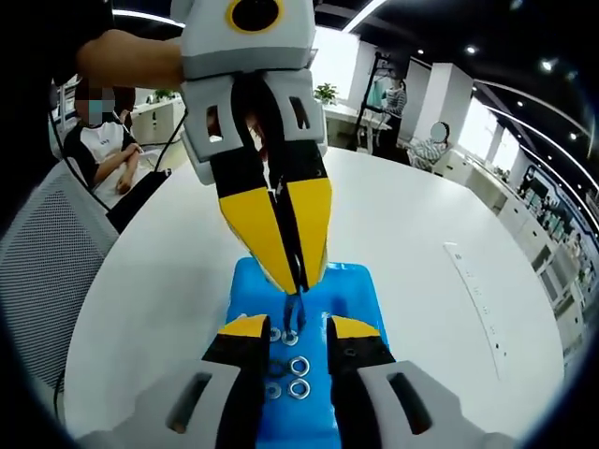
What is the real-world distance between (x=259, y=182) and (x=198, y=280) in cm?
17.0

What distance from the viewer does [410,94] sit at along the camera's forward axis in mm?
2958

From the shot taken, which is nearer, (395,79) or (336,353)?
(336,353)

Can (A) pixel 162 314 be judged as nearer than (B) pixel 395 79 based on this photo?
Yes

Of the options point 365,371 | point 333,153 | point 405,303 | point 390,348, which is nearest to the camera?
point 365,371

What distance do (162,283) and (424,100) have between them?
4.787 metres

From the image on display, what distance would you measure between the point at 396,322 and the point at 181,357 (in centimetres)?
23.0

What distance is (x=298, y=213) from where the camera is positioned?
0.084m

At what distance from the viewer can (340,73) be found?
3002 mm

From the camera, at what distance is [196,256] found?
220 millimetres

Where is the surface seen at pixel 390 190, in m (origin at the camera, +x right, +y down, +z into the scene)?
(0.226, -0.097, 0.456)

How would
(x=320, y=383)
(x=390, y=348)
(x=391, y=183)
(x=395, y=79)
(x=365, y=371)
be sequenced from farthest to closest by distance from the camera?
(x=395, y=79) → (x=391, y=183) → (x=390, y=348) → (x=320, y=383) → (x=365, y=371)

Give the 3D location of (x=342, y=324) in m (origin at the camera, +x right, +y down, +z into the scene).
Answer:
(0.022, 0.050, 0.094)

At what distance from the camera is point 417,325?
0.623 ft

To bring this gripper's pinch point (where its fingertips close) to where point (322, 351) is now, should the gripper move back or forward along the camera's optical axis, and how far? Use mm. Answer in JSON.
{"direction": "forward", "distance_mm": 34}

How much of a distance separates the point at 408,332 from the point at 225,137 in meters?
0.250

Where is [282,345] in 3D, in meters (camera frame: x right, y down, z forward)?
(-0.017, 0.107, 0.159)

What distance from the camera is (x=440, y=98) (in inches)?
98.61

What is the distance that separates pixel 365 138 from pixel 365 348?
7.706 feet

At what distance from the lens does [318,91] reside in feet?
8.070

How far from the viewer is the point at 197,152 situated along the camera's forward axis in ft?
0.252

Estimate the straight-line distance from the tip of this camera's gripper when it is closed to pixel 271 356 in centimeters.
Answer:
6.4

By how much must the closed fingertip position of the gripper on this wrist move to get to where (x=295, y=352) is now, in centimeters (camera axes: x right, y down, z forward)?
(-0.9, 5.1, 3.0)

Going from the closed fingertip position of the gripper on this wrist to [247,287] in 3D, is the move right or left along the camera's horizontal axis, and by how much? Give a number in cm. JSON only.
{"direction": "left", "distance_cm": 5.4}

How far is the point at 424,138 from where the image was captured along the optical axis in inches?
124.19

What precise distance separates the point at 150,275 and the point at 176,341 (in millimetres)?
92
